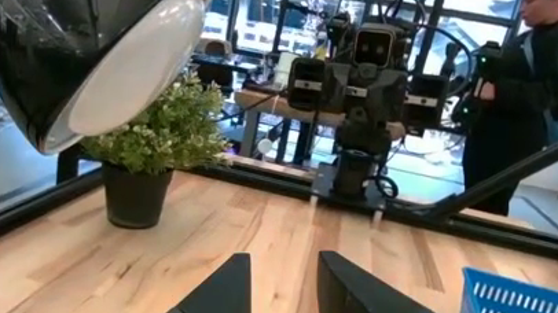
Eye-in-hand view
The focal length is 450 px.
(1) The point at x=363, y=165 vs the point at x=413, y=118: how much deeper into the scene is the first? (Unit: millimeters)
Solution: 181
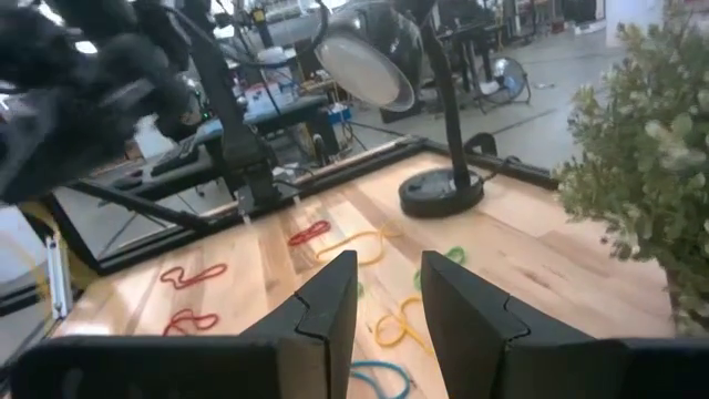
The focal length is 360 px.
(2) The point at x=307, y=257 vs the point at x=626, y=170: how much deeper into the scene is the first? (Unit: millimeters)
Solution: 327
